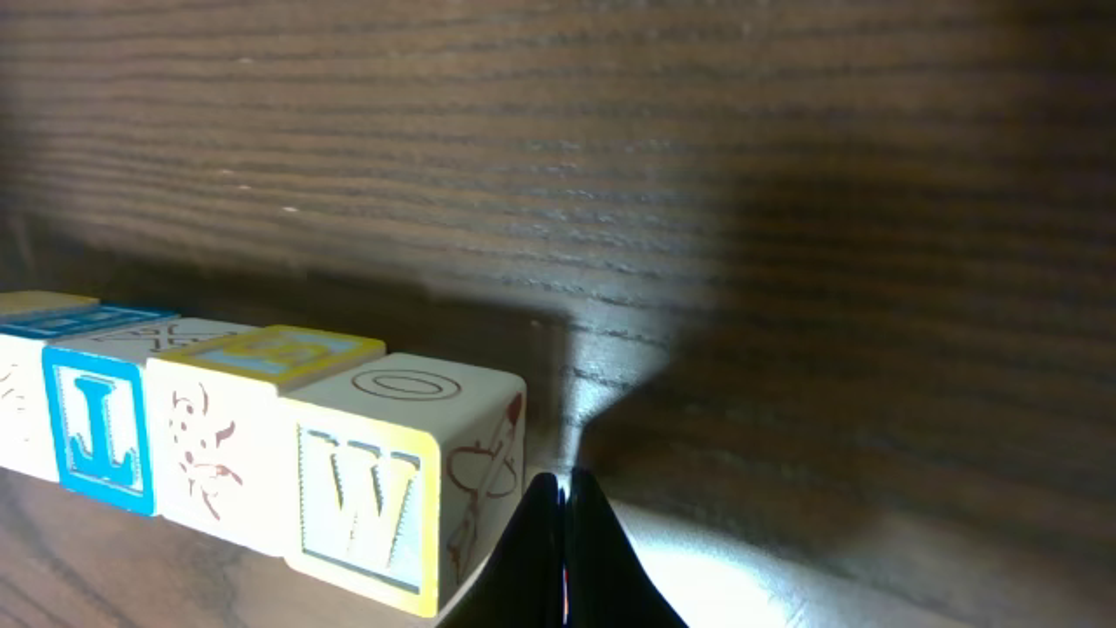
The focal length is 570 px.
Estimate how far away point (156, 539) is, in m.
0.15
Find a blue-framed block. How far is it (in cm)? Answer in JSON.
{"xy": [95, 384], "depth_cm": 9.9}
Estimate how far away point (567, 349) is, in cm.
10.0
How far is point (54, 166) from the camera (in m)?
0.14
